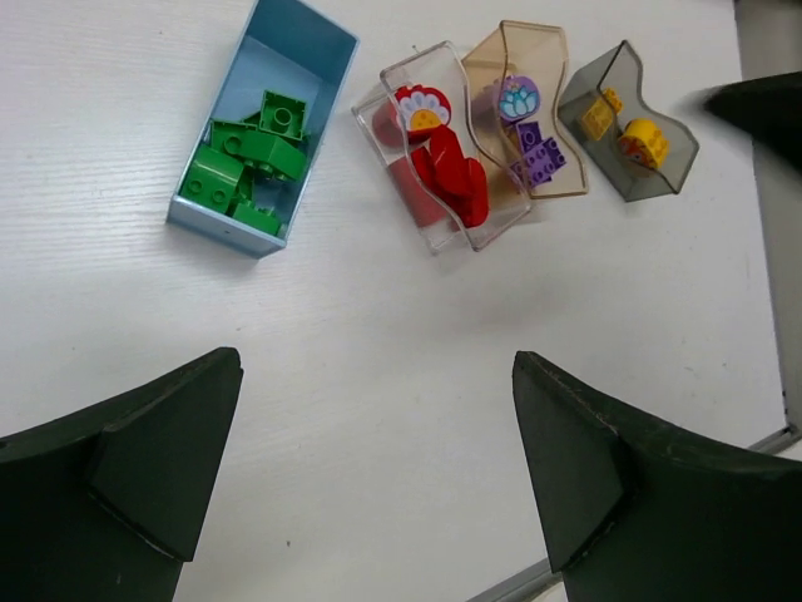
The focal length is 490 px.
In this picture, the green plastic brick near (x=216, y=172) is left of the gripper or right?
Left.
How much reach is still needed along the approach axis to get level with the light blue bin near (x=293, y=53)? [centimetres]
32.1 cm.
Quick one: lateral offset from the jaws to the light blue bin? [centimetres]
Left: 7.5 cm.
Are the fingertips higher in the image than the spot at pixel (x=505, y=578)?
Yes.
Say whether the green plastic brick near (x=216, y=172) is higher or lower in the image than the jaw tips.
Higher.
